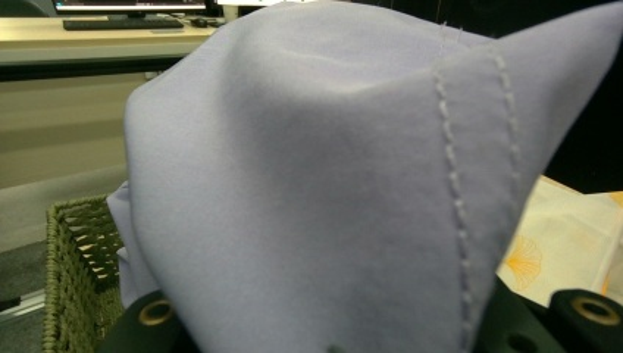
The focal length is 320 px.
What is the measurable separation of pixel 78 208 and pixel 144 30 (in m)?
1.210

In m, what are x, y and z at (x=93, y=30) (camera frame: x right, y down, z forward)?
(-0.842, -0.565, 1.219)

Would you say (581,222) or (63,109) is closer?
(581,222)

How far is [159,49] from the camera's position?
115.2 centimetres

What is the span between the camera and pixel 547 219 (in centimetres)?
34.2

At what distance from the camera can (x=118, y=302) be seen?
0.335 m

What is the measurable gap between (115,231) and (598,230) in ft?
1.613

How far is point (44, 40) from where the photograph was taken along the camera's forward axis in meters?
1.029

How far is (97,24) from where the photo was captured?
1.255 m

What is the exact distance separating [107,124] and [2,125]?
0.297 metres

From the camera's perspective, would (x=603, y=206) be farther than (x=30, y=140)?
No

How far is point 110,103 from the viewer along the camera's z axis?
118.0 cm

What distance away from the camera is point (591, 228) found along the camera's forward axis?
31.5 cm

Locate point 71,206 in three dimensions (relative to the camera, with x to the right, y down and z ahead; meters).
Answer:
(-0.229, 0.028, 0.301)

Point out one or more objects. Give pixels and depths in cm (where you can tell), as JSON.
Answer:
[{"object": "bag", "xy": [564, 243], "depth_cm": 32.1}, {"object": "lilac cloth", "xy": [309, 191]}]

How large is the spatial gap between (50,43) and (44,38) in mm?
36

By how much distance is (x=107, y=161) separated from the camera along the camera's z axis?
1252mm
